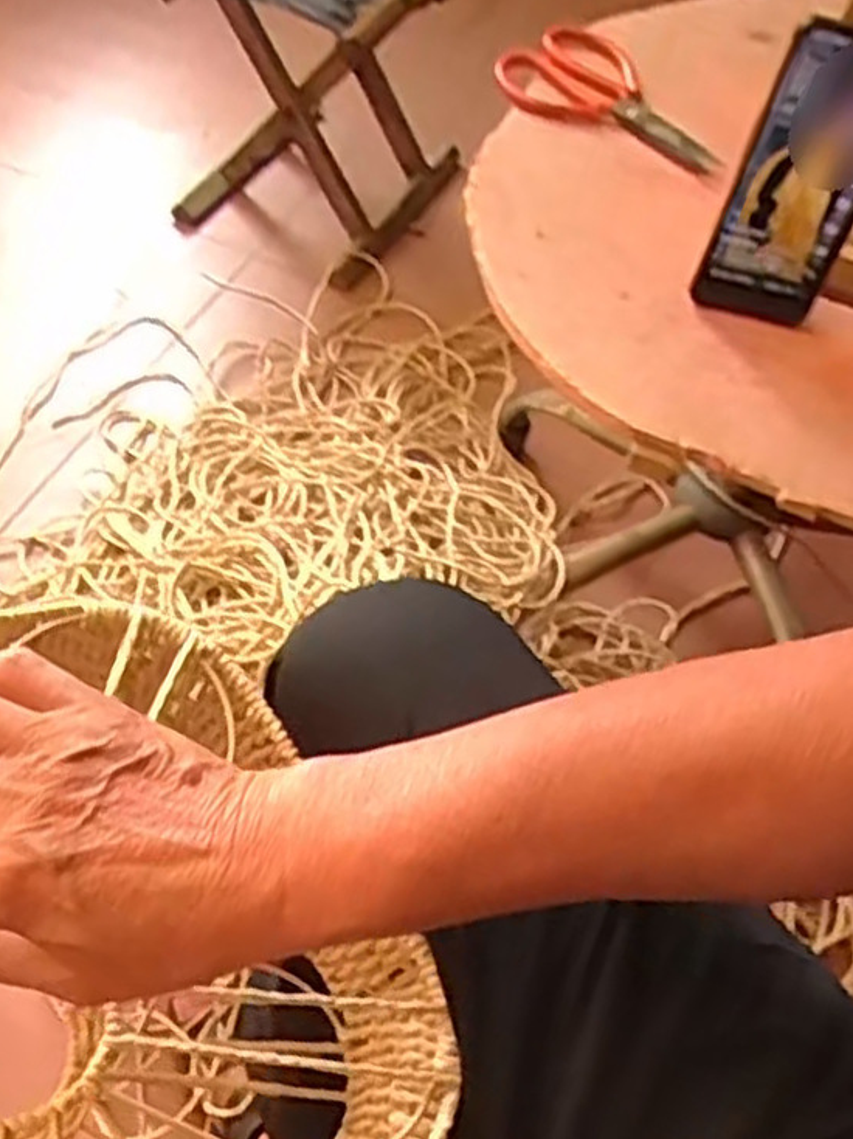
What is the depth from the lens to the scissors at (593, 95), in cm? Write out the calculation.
Edge pixels: (495, 80), (721, 164)
Actual size parallel to the image plane ~ 17.7 cm
Size in pixels = sqrt((721 - 495)**2 + (164 - 80)**2) = 241 px
Focal length ~ 1080 px
Depth = focal length * actual size / size in pixels = 1080 * 17.7 / 241 = 79.3 cm
